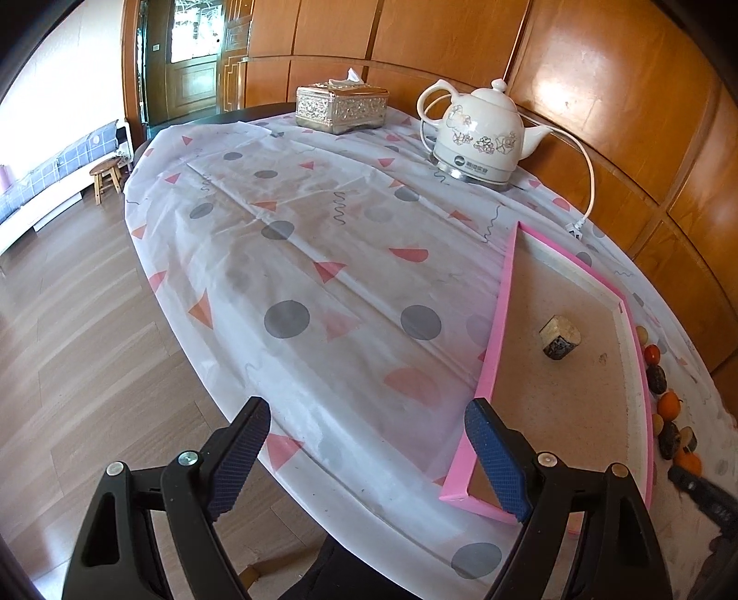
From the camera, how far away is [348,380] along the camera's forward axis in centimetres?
16.5

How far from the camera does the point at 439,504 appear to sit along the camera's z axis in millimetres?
131

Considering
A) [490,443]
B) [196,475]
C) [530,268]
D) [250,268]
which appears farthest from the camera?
[530,268]

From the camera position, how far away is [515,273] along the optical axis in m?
0.259

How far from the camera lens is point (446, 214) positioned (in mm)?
309

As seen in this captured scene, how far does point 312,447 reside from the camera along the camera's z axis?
0.152 m

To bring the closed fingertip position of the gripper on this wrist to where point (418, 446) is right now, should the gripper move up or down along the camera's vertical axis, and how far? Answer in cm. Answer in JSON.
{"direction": "down", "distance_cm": 3.6}

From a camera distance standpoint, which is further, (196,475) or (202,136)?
(202,136)

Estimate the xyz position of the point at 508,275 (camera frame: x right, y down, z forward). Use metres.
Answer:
(0.119, -0.039, 0.216)

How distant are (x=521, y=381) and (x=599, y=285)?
0.714 feet

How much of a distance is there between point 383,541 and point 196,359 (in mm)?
177

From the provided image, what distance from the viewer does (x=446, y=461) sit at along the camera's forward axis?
144mm

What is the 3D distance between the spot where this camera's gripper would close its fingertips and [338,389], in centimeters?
3.5

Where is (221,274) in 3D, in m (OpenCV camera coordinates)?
(-0.115, -0.037, 0.202)

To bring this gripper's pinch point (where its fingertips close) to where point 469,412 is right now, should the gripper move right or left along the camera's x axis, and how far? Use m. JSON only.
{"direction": "right", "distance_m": 0.042}

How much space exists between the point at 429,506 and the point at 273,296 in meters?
0.169

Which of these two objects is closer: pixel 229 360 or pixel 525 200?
pixel 229 360

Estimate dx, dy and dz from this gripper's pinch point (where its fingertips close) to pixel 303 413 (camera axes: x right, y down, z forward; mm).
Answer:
(-37, 19, 27)

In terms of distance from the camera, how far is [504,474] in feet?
0.232

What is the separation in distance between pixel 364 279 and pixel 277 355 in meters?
0.089

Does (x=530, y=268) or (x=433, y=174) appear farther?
(x=433, y=174)

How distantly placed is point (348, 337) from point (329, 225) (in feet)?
0.416

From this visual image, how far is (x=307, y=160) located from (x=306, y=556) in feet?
2.455

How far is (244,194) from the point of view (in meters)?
0.274

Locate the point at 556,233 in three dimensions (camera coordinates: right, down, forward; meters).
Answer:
(0.259, -0.119, 0.310)

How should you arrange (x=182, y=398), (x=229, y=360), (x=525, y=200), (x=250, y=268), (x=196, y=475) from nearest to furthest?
1. (x=196, y=475)
2. (x=229, y=360)
3. (x=250, y=268)
4. (x=525, y=200)
5. (x=182, y=398)

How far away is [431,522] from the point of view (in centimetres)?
12.7
